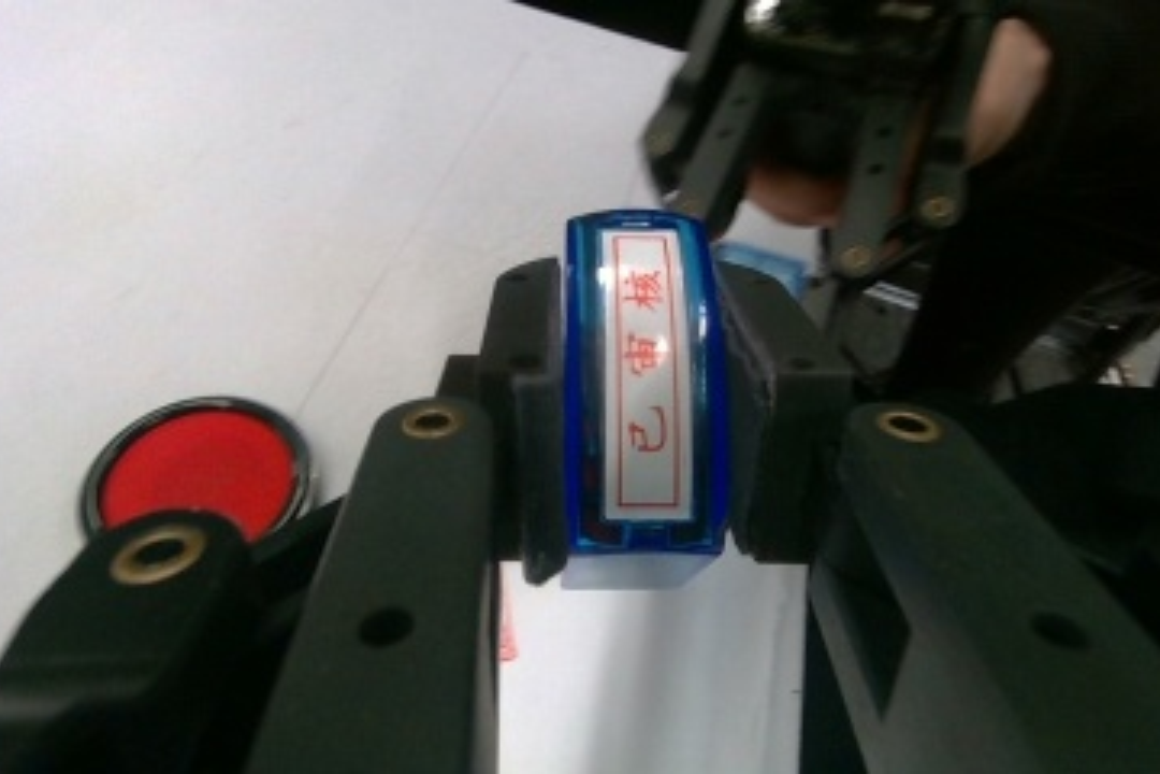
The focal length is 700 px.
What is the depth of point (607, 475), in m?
0.097
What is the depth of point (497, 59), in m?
0.430
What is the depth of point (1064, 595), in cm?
5.5
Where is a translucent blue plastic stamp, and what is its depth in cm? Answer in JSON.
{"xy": [646, 475], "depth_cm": 9.7}
